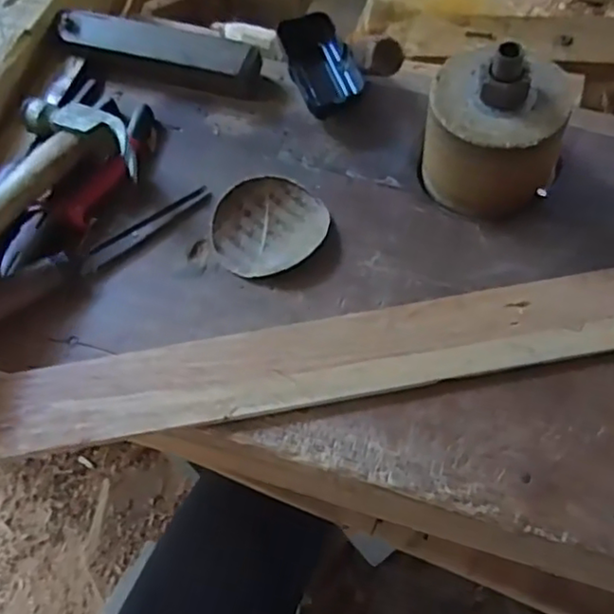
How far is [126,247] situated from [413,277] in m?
0.225

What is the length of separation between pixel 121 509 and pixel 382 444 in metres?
0.878

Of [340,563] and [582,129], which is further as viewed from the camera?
[340,563]

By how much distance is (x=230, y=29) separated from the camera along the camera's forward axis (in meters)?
0.623

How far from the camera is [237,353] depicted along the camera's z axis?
1.457 feet

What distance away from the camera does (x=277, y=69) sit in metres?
0.595

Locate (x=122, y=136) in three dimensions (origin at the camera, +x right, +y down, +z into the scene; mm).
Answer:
(-137, -125, 499)

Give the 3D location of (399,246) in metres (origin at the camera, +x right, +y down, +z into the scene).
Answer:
(0.072, -0.044, 0.488)

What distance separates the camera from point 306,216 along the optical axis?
50.7cm

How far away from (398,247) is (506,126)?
0.113m

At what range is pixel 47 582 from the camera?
1111 millimetres

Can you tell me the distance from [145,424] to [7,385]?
0.358 feet

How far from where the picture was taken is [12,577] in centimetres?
112.2

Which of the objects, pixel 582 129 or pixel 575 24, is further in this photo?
pixel 575 24

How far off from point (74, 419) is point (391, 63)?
13.75 inches

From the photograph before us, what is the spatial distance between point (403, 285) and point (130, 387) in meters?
0.210

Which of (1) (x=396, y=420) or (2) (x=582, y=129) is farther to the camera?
(2) (x=582, y=129)

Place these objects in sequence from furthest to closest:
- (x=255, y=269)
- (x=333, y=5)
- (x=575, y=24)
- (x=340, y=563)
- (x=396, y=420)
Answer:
(x=340, y=563) > (x=333, y=5) > (x=575, y=24) > (x=255, y=269) > (x=396, y=420)

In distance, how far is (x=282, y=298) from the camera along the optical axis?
472 mm

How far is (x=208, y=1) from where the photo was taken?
0.853 m

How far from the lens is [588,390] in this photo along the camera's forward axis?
1.369 ft

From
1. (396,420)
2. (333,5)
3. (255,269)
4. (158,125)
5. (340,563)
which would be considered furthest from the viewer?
(340,563)

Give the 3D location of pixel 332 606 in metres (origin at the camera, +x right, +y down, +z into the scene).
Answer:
(0.044, 0.514, 1.025)
